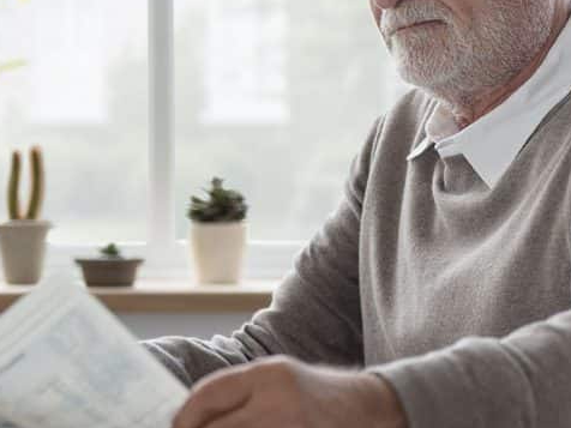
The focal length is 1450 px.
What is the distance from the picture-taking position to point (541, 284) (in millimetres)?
1424

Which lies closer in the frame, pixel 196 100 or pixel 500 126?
pixel 500 126

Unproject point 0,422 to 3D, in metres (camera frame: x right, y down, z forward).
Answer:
(-0.18, 0.13, 0.92)

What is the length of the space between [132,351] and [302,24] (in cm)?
213

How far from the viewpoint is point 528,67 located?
5.29ft

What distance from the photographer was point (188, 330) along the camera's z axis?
263 centimetres

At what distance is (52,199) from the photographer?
286 centimetres

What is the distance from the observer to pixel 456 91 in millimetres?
1623

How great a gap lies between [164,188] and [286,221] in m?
0.25

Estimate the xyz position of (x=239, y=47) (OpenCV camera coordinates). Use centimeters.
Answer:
(-9, -33, 287)

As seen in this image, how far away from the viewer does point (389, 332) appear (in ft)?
5.35

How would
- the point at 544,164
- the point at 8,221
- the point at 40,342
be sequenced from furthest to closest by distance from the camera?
the point at 8,221 → the point at 544,164 → the point at 40,342

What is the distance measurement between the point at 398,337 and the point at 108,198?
136cm

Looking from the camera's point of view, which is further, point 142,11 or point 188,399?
point 142,11

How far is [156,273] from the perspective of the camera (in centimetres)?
284

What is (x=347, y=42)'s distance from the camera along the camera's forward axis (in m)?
2.90

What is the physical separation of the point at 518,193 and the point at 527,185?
0.05ft

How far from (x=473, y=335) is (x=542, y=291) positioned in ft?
0.33

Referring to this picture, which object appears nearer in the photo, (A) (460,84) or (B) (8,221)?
(A) (460,84)

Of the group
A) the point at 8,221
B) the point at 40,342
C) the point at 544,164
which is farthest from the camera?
the point at 8,221

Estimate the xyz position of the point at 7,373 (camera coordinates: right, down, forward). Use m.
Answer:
(-0.16, 0.09, 0.84)

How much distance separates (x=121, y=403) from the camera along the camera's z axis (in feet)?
2.80

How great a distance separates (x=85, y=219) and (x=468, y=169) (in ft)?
4.61
